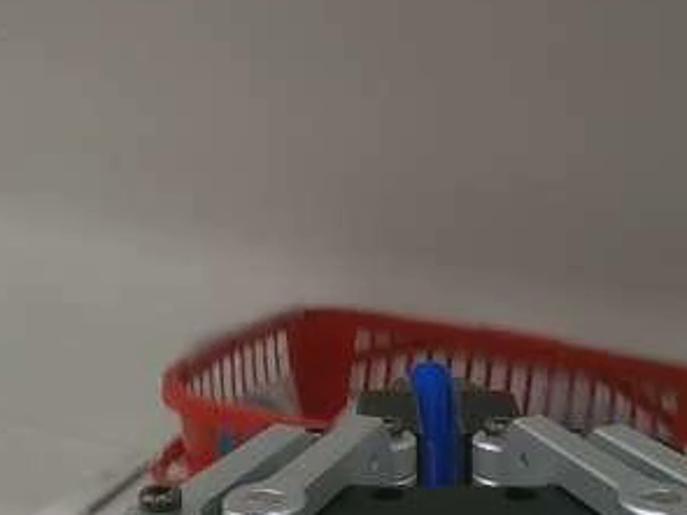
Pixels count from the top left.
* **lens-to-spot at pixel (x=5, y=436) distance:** 23 inches.
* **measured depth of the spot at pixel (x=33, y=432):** 24 inches.
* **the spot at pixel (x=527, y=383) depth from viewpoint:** 19 inches.
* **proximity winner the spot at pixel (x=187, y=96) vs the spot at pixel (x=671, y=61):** The spot at pixel (x=671, y=61).
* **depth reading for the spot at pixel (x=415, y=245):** 20 inches.
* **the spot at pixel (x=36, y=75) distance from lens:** 23 inches.
